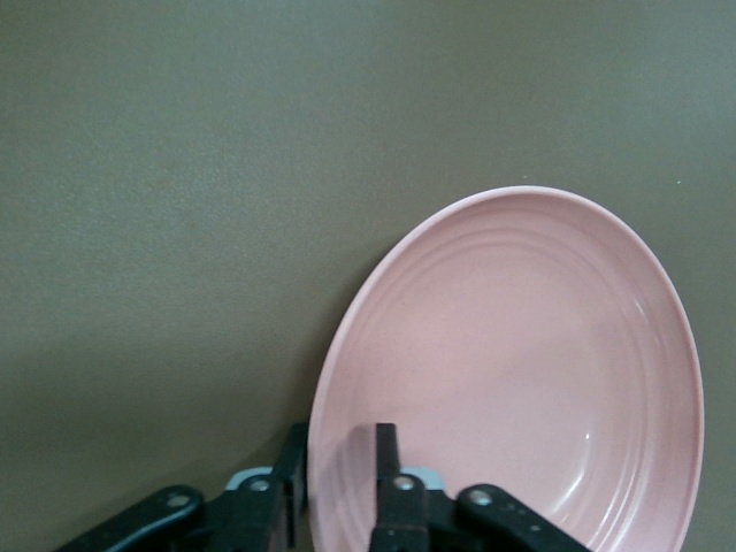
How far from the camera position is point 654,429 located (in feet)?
0.706

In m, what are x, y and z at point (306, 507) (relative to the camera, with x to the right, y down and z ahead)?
(-0.022, 0.076, 0.148)

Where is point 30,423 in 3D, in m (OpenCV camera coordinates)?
(-0.101, 0.042, 0.131)

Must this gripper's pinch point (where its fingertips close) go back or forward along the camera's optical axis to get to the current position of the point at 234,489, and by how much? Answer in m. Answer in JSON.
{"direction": "back", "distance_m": 0.046}

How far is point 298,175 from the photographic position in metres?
0.167

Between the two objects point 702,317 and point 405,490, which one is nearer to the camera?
point 405,490

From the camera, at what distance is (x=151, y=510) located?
4.14 inches

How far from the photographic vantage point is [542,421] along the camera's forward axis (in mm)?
200

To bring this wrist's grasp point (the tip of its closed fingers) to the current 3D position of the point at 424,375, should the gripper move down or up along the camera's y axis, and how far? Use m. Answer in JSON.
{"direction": "up", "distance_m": 0.026}

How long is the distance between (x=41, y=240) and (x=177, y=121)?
5.7 centimetres

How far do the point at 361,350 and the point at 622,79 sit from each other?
0.211 metres

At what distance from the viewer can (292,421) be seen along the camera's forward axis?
0.529 feet

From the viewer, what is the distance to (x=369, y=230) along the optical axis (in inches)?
6.96

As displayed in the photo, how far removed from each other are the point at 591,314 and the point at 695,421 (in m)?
0.072

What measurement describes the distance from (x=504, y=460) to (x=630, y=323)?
9.2cm

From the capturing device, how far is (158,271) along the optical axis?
14.6cm

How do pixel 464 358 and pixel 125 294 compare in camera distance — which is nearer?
pixel 125 294

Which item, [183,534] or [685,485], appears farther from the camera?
[685,485]

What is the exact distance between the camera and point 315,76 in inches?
6.73

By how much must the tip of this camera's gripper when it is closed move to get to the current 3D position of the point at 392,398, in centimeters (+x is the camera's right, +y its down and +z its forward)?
(1.8, -1.9, 0.1)

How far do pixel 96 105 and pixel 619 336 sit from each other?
236 mm

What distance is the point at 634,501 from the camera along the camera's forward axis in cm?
21.0

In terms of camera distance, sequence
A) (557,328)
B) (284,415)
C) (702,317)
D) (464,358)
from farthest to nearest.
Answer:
1. (702,317)
2. (557,328)
3. (464,358)
4. (284,415)

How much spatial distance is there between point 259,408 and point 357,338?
0.043 meters

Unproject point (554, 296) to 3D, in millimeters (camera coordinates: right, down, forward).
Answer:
(84, 7, 203)

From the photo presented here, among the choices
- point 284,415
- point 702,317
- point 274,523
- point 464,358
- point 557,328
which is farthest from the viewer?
point 702,317

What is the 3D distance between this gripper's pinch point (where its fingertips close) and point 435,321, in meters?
0.059
